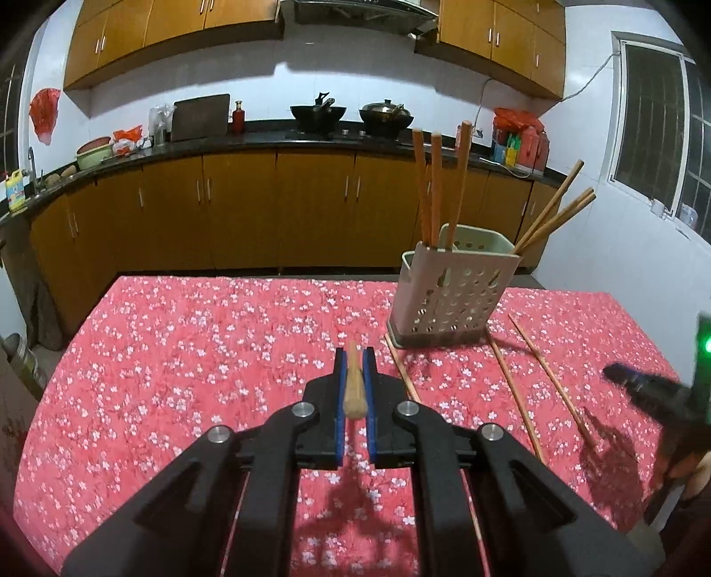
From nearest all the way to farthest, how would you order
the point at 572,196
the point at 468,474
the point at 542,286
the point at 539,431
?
the point at 468,474, the point at 539,431, the point at 572,196, the point at 542,286

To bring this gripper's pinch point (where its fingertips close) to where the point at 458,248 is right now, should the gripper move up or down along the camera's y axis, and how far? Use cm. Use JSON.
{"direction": "up", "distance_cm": 8.6}

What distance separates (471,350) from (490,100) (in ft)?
7.095

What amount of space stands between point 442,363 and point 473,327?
66mm

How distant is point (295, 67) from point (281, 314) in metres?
1.753

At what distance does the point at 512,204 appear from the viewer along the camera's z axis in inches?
58.23

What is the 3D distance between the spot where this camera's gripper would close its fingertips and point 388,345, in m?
0.210

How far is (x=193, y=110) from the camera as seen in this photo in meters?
1.268

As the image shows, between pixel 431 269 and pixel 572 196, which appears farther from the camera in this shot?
pixel 572 196

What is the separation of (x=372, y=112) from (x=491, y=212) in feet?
3.037

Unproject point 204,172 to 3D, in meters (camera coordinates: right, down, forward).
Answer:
(-0.738, -0.576, 1.107)

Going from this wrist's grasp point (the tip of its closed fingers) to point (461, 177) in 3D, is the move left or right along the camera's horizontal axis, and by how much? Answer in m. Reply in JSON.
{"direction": "right", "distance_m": 0.083}

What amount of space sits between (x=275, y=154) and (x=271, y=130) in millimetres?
557

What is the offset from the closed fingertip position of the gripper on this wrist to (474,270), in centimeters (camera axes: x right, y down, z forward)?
(12.7, -5.5, 13.8)

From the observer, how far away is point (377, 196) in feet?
4.443

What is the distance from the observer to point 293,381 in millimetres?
275

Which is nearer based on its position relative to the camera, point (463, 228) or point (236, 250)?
point (463, 228)

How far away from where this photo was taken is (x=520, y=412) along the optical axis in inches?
10.10

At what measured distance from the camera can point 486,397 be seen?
0.899 feet

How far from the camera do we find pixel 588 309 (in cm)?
46.4

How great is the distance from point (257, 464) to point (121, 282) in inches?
19.80

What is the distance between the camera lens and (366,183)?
1302 millimetres

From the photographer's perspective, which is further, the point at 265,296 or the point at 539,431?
the point at 265,296

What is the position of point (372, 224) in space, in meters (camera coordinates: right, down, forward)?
(0.098, -0.350, 1.447)

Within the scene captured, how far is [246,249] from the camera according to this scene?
1404mm

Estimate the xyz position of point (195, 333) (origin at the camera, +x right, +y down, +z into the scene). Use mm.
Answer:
(-203, 56, 305)

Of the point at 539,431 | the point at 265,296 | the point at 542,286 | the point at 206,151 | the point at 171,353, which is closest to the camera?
the point at 539,431
